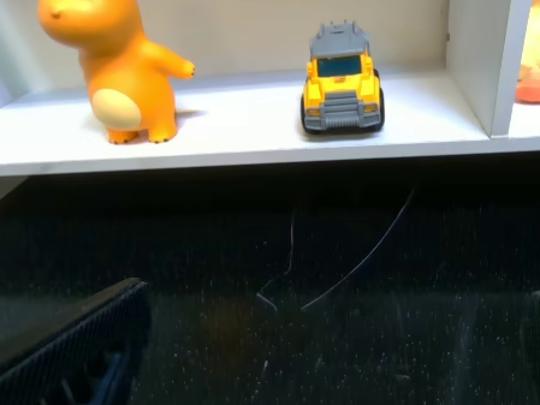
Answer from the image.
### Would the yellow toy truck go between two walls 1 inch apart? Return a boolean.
False

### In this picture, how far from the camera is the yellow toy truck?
11.0 inches.

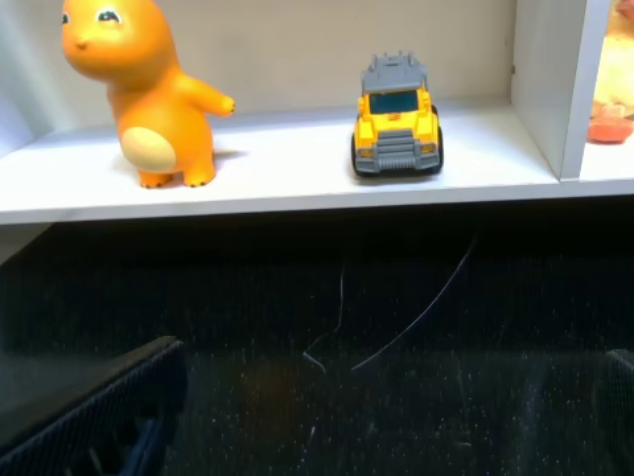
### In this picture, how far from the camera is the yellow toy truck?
11.0 inches.

